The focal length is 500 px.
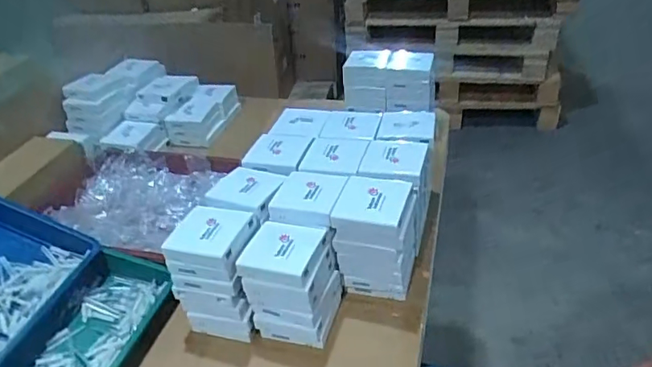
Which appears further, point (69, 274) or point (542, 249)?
point (542, 249)

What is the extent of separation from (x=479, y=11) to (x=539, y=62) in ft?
1.839

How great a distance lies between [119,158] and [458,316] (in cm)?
112.3

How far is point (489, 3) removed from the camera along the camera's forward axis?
2.036 m

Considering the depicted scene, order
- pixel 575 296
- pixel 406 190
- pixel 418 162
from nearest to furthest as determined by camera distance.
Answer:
pixel 406 190, pixel 418 162, pixel 575 296

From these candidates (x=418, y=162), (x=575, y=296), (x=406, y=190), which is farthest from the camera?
(x=575, y=296)

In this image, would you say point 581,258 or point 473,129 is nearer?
point 581,258

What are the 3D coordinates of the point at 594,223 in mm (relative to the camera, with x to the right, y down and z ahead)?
(987, 147, 1849)

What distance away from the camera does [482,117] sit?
97.51 inches

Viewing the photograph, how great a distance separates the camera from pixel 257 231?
0.636m

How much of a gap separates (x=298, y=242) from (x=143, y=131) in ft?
1.550

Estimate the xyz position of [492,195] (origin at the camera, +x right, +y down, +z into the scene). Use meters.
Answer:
(0.590, 0.044, 1.785)

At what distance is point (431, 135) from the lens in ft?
2.557

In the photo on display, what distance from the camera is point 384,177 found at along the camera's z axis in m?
0.670

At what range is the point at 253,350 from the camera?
2.106 ft

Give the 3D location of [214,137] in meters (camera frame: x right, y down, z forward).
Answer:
(-0.234, -0.097, 1.054)

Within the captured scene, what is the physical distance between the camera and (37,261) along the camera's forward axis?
698mm

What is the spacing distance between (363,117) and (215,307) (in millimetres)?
386

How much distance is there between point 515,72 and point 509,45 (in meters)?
0.172

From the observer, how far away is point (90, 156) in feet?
3.048

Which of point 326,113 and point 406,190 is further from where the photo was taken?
point 326,113

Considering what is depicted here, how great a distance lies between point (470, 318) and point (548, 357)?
0.875ft

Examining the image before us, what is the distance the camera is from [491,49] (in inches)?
90.99
